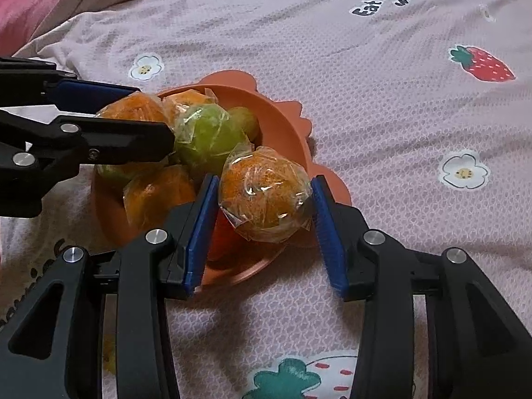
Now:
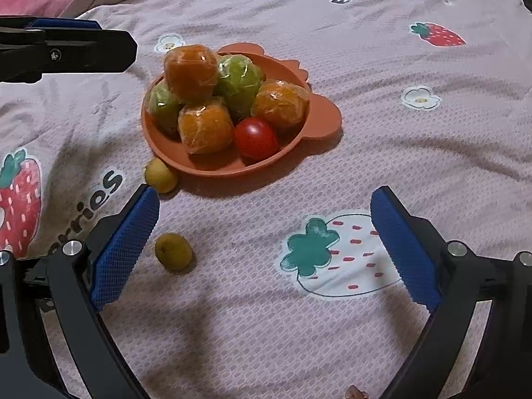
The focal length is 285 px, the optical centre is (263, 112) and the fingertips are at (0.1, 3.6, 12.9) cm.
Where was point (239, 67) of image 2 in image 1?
[210, 125]
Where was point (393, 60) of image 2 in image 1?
[431, 106]
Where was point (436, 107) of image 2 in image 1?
[483, 186]
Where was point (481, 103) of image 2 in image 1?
out of view
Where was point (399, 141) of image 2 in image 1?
[428, 248]
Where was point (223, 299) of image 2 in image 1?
out of view
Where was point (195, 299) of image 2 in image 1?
out of view
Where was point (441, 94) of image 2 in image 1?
[489, 162]
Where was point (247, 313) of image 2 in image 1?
out of view
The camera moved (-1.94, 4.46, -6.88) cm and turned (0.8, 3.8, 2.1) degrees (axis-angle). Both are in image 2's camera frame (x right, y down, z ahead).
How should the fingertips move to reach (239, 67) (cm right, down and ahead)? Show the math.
In image 1: (210, 125)
Lens distortion: small
With the camera's turn undone = (210, 125) rotated by (-0.8, -3.8, -2.1) degrees = (191, 132)
Disparity in y = 132 − 67 = 65 px
Pixels from centre = 132 − 112 = 20 px
Depth = (focal length × move down − pixels from centre × move ahead) / disparity = (285 × 4.46 − 20 × (-6.88)) / 65 = (1271.1 − (-137.6)) / 65 = 1408.7 / 65 = 21.7 cm
Right of the camera = (x − centre x) × depth / focal length = (239 − 263) × 21.7 / 285 = -1.8 cm
Down from the camera = (y − centre y) × depth / focal length = (67 − 112) × 21.7 / 285 = -3.4 cm
From the fingertips = (right, down, depth) − fingertips = (-1.8, -3.4, 21.7) − (0.1, 3.6, 12.9) = (-1.9, -7.0, 8.8) cm
Would the fingertips close on that exact spot? no
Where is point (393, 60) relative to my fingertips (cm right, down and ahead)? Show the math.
In image 1: (431, 106)
Lens distortion: too large to triangulate
Depth by eye ≈ 25.6 cm
Right of the camera ≈ 12.8 cm
Down from the camera ≈ -5.2 cm
From the fingertips = (right, down, depth) − fingertips = (12.8, -5.2, 25.6) − (0.1, 3.6, 12.9) = (12.7, -8.8, 12.7) cm
Would the fingertips close on that exact spot? no
